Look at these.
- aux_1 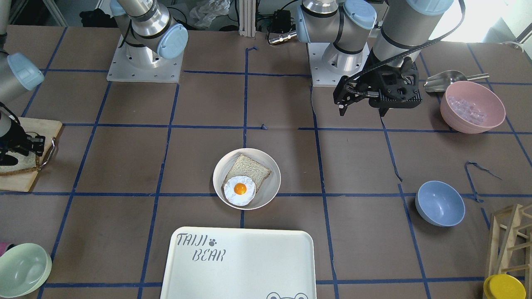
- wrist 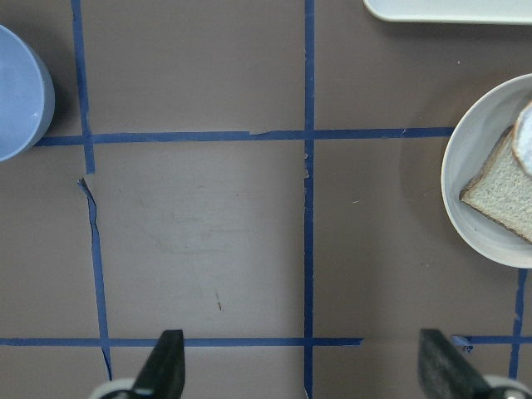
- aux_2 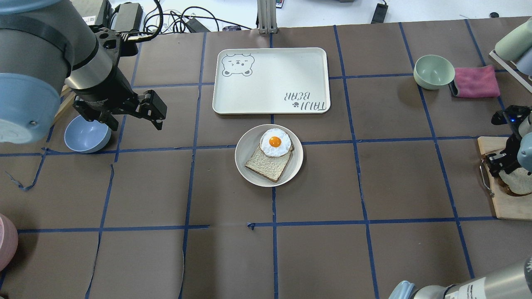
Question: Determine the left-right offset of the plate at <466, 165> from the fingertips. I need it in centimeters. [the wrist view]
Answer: right by 19.6 centimeters

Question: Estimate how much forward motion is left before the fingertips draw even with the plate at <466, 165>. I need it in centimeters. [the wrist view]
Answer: about 26.0 centimeters

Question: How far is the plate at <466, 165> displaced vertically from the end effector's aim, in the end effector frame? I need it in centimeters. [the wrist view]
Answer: up by 6.6 centimeters

